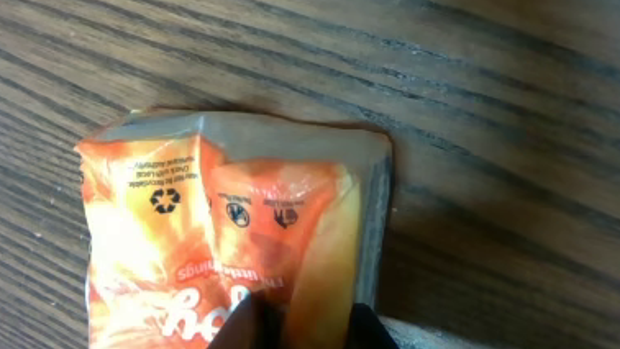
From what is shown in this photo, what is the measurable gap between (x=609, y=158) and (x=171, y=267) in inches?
3.10

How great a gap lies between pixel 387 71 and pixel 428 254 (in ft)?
0.11

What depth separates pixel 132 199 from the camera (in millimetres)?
101

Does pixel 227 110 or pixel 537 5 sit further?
pixel 227 110

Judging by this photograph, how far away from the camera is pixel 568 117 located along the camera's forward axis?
86 millimetres

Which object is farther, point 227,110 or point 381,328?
point 227,110

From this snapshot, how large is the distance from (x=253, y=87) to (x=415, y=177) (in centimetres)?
3.5

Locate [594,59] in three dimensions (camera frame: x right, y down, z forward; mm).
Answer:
(45, -18, 82)

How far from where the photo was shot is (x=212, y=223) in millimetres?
97

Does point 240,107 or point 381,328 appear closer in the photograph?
point 381,328

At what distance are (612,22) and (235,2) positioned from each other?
0.212 feet

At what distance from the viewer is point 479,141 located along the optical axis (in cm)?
9.1

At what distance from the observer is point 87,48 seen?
112mm

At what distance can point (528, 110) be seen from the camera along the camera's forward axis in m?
0.09

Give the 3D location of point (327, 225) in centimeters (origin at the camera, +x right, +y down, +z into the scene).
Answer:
(0.3, 0.8, 8.7)

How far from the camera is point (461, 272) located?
9.9cm

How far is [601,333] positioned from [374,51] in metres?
0.06

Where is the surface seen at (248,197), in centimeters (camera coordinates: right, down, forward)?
(-1.0, 0.4, 9.1)

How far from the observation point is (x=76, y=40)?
113mm

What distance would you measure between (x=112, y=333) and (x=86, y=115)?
0.153 ft

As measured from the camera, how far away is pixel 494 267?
0.10 m
